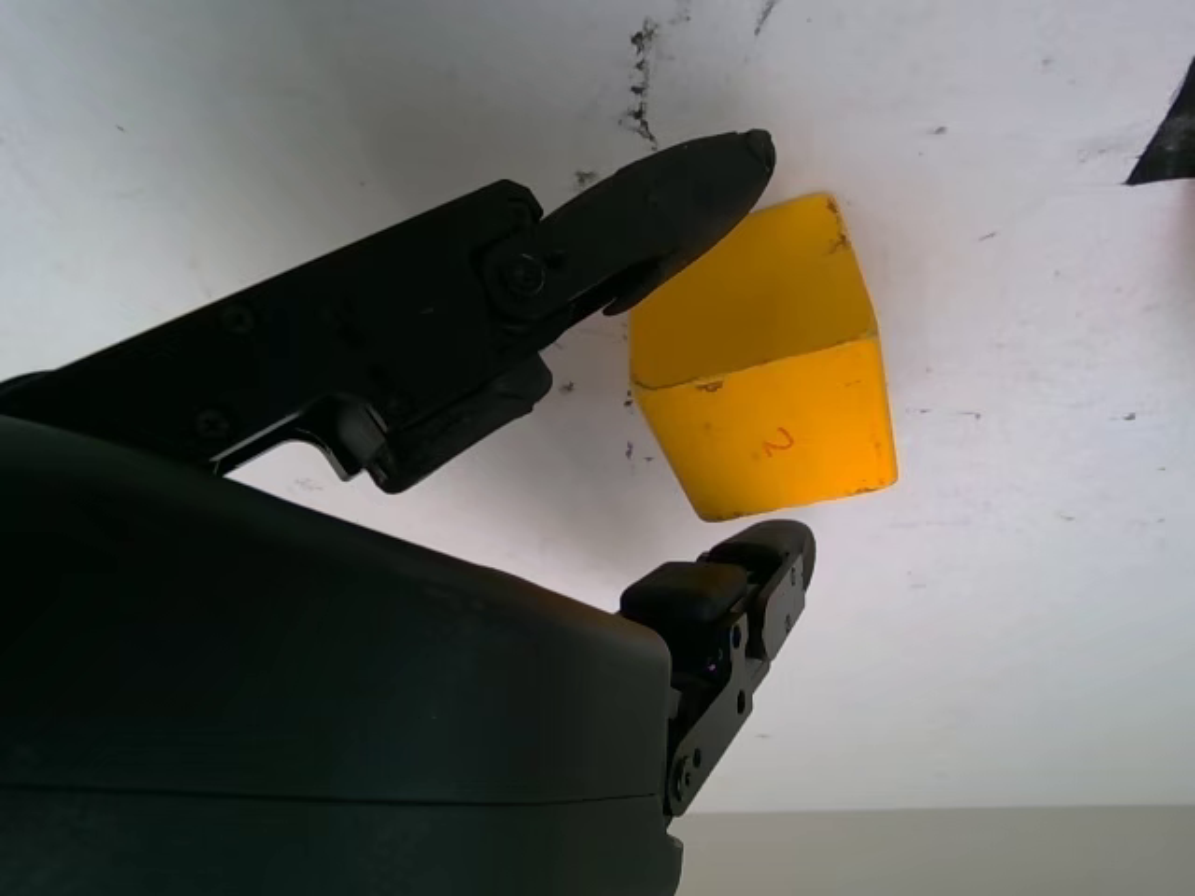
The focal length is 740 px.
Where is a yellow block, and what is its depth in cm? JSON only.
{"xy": [757, 368], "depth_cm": 13.5}
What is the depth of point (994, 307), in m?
0.19
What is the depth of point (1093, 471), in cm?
24.3
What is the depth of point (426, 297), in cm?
8.4
